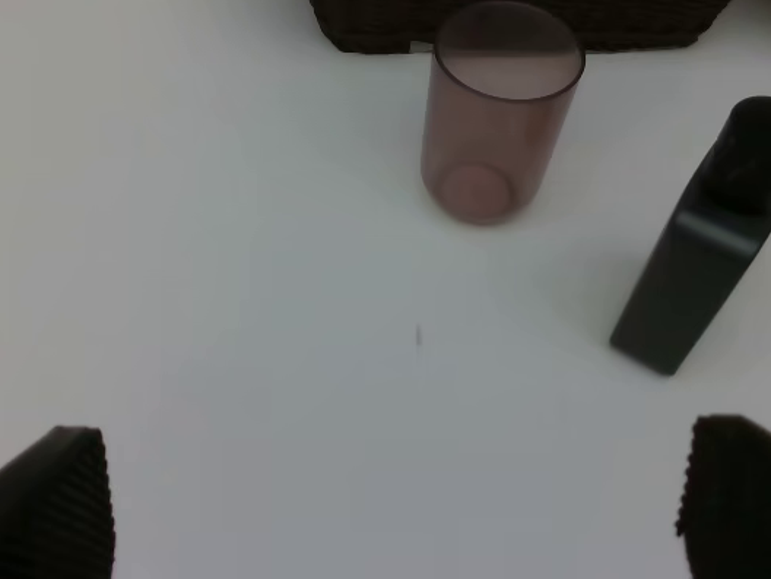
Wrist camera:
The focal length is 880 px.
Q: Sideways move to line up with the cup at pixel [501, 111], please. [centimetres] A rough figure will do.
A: 5 right
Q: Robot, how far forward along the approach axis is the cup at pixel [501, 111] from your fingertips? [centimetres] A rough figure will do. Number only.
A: 27
